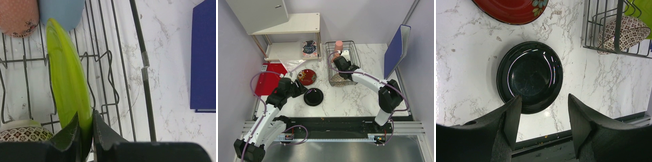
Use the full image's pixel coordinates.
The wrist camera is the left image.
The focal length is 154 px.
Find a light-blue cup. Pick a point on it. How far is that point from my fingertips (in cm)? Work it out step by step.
Where the fingertips would meet: pixel (87, 113), depth: about 14.9 cm
Light-blue cup: pixel (62, 10), depth: about 22.1 cm
Forward = object depth - fingertip depth = 22.1 - 14.9 = 7.2 cm
Right of the fingertips: about -3.7 cm
Down from the fingertips: about -13.9 cm
Total distance = sqrt(forward^2 + right^2 + down^2) = sqrt(7.2^2 + (-3.7)^2 + (-13.9)^2) = 16.1 cm
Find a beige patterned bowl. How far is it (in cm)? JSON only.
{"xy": [19, 133], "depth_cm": 17.3}
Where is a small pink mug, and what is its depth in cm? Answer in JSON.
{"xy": [9, 13], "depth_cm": 19.7}
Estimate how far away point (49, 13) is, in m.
0.23
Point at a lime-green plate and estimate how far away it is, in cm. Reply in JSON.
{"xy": [66, 80], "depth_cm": 18.2}
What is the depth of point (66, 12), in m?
0.23
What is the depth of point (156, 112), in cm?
34.6
